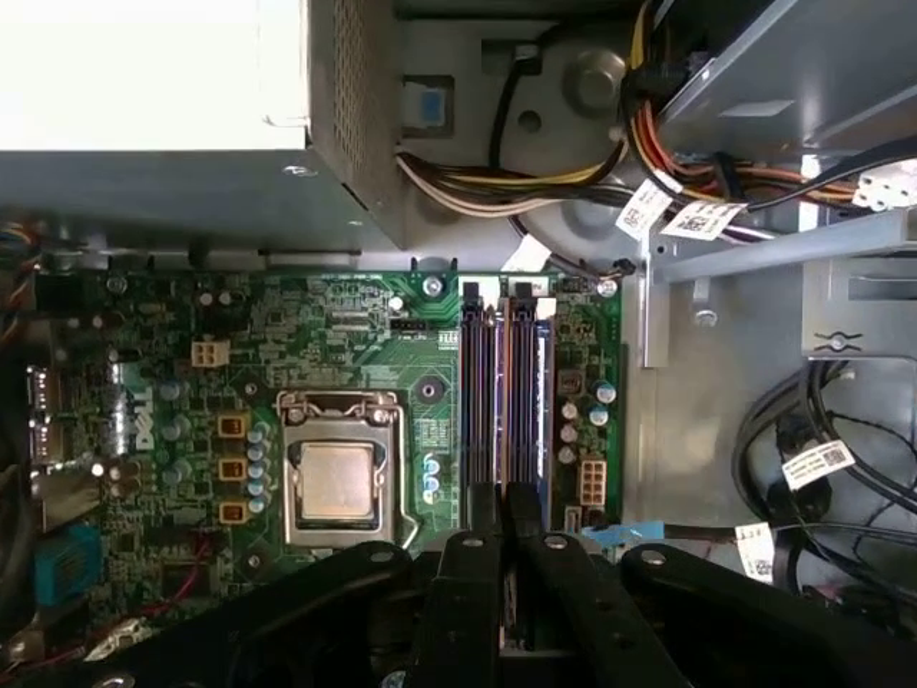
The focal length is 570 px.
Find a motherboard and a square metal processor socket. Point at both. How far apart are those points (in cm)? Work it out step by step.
Motherboard: at (239, 426), depth ≈ 23.3 cm
Square metal processor socket: at (335, 486), depth ≈ 23.6 cm
Offset in the image plane ≈ 4.6 cm
Depth offset = 23.6 - 23.3 = 0.3 cm
Total distance = sqrt(offset in the image plane^2 + depth offset^2) = sqrt(4.6^2 + 0.3^2) = 4.6 cm
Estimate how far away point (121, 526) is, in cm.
24.3
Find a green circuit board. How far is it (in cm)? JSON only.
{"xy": [132, 397], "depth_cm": 23.9}
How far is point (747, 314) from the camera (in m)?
0.253
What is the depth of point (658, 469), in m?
0.258
